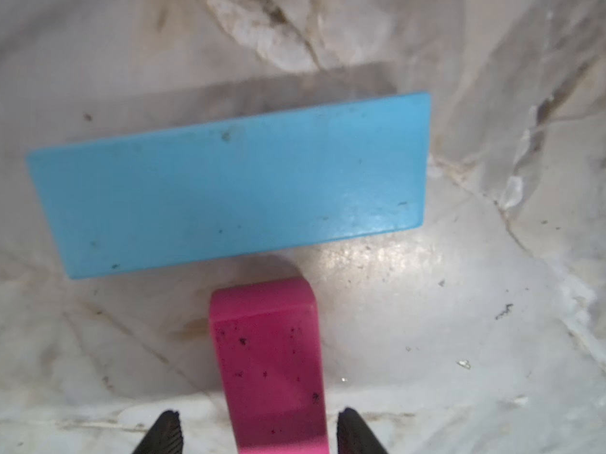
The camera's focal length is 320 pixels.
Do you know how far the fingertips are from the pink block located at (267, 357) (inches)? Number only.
0.9
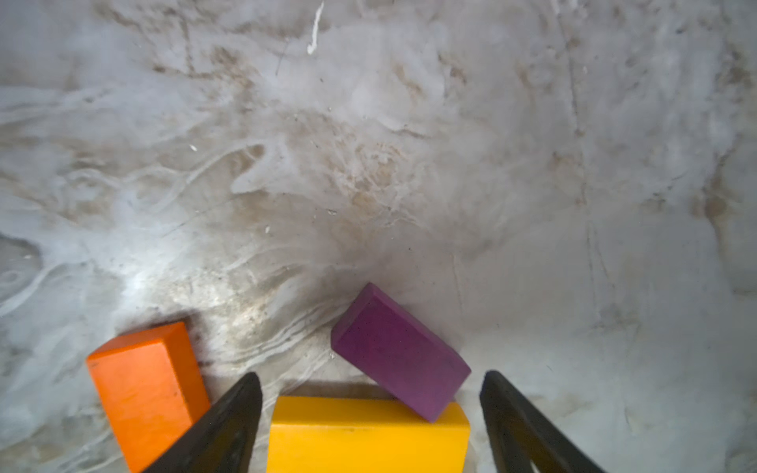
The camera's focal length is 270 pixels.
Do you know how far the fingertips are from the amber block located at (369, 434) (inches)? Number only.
1.5
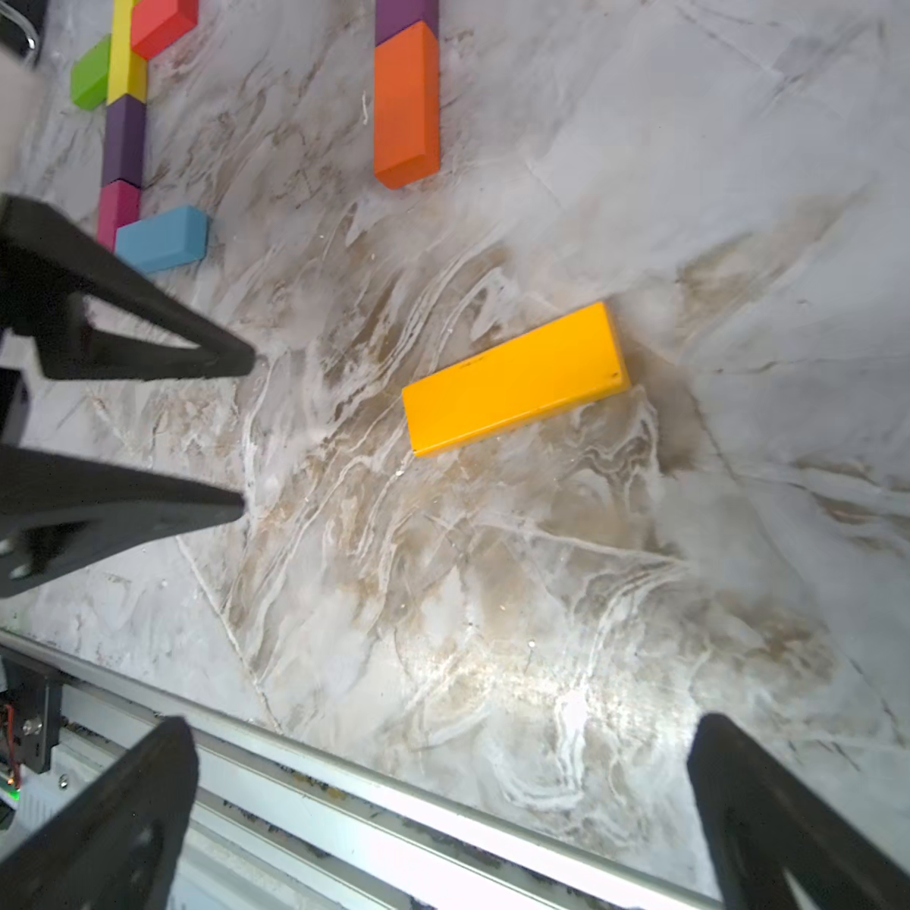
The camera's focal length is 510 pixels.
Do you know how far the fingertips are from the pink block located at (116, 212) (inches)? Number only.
16.3
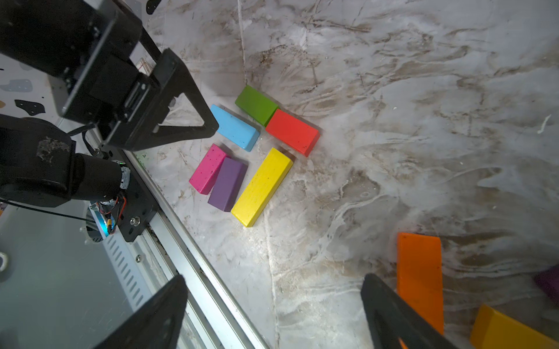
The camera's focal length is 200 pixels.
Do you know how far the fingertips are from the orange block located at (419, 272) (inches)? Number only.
5.4
